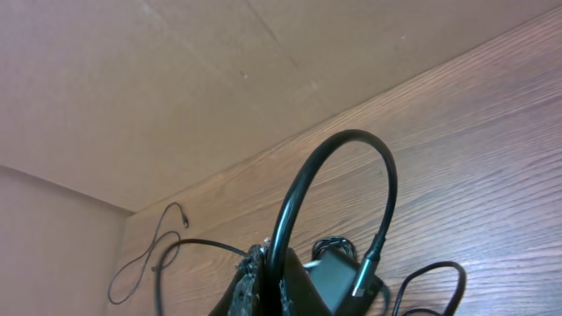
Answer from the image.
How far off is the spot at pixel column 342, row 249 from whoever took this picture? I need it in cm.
53.0 centimeters

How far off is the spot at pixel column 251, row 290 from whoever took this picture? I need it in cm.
6.3 centimeters

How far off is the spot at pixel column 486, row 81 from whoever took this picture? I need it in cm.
51.3 centimeters

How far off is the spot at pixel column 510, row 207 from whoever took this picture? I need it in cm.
41.5 centimeters

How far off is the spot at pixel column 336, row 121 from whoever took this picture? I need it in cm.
67.7 centimeters

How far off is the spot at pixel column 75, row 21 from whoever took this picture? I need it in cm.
46.1 centimeters

